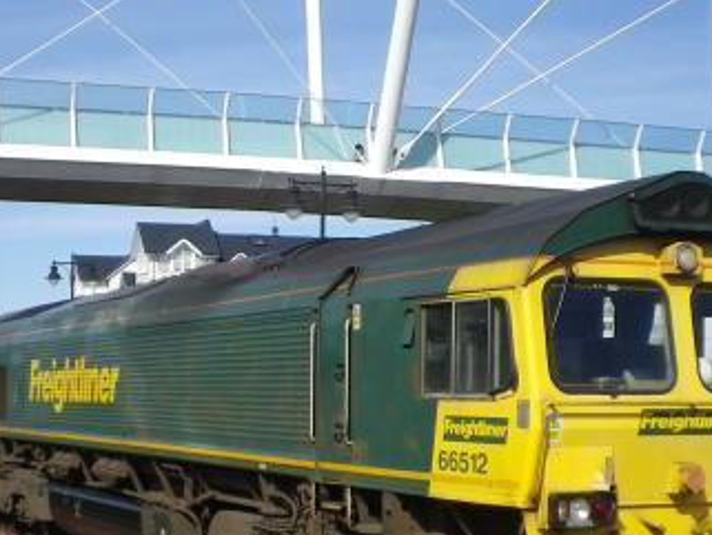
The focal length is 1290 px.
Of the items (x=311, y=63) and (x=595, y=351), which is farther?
(x=311, y=63)

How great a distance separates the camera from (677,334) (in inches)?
347

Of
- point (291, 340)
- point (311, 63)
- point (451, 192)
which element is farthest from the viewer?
point (311, 63)

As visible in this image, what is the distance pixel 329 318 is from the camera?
10471 millimetres

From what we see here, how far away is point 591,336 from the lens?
8.57m

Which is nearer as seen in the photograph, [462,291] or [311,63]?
[462,291]

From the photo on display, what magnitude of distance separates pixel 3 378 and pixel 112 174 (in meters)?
7.61

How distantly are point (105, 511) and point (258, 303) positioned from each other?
4.90 m

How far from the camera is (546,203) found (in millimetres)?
9227

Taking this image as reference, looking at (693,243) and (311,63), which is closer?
(693,243)

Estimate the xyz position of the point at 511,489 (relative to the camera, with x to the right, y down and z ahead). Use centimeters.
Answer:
(97, 140, 810)

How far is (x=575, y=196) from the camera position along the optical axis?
9044 mm

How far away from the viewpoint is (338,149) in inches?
1114

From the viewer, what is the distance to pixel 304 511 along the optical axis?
35.4 feet

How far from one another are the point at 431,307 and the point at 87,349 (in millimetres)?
7837

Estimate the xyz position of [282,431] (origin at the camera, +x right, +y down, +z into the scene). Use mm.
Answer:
(-628, 1406, 10974)

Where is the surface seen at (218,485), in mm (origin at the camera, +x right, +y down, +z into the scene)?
(-1374, 2170, 12723)

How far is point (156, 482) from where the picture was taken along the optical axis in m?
14.4

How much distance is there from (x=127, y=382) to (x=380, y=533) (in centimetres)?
574

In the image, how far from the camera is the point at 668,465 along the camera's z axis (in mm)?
8501

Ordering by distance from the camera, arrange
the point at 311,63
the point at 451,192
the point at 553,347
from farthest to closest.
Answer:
the point at 311,63 > the point at 451,192 > the point at 553,347

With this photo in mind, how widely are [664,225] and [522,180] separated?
1944 cm

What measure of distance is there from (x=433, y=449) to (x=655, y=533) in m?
1.58
